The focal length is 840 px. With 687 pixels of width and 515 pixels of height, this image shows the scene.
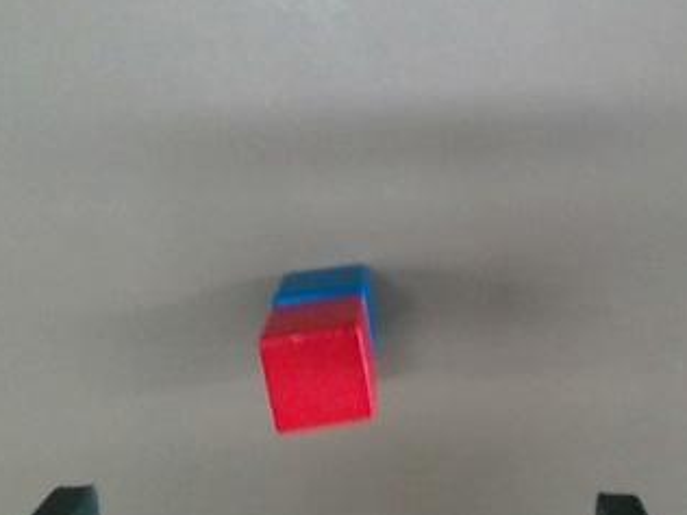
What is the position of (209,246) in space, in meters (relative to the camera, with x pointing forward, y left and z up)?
(0.492, 0.076, 0.007)

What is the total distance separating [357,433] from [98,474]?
0.524ft

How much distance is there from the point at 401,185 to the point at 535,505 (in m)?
0.217

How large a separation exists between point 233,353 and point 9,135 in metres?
0.176

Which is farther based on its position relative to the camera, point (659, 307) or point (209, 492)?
point (209, 492)

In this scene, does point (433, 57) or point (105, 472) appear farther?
point (105, 472)

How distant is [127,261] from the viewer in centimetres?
49.7

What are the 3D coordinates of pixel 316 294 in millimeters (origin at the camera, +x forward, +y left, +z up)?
(452, 14, -19)

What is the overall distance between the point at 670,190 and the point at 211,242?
0.265 meters

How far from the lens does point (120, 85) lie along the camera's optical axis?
47.1 centimetres

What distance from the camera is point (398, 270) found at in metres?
0.490

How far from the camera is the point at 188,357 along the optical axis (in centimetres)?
51.0

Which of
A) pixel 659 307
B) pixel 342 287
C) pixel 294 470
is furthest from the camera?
pixel 294 470

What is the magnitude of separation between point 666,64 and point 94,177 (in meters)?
0.327

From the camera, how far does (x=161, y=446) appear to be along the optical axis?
1.723ft

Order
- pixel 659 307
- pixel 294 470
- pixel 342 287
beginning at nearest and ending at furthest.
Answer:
1. pixel 342 287
2. pixel 659 307
3. pixel 294 470

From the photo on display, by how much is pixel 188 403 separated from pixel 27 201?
15.0cm

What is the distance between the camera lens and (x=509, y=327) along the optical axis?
1.622 ft

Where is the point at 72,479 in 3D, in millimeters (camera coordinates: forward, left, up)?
(534, 163, -134)

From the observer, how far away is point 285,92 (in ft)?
1.531

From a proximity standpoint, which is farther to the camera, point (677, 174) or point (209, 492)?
point (209, 492)

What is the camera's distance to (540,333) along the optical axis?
0.495 metres

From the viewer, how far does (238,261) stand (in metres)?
0.493
